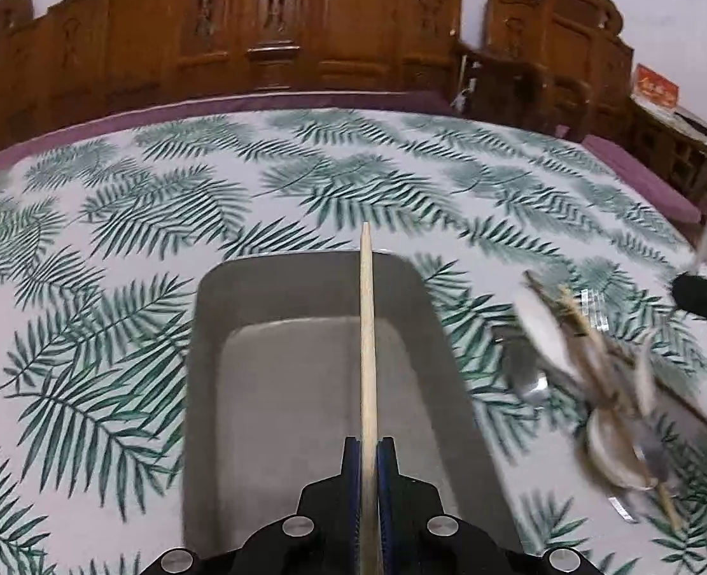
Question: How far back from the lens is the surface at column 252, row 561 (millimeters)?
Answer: 62 millimeters

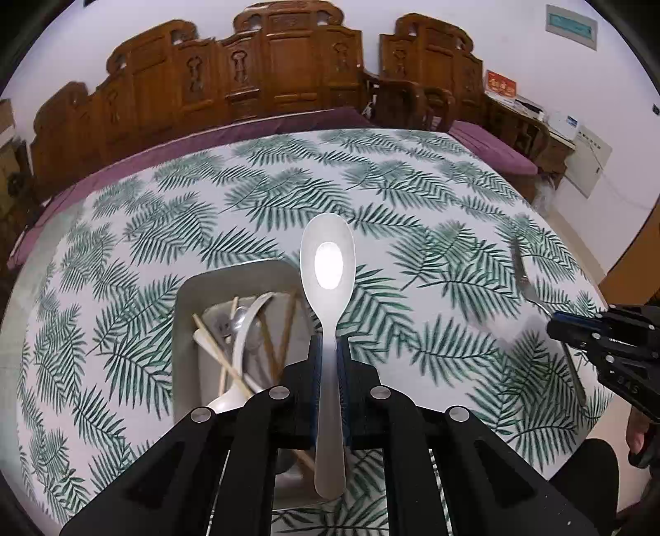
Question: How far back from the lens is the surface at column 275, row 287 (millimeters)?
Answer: 265 millimeters

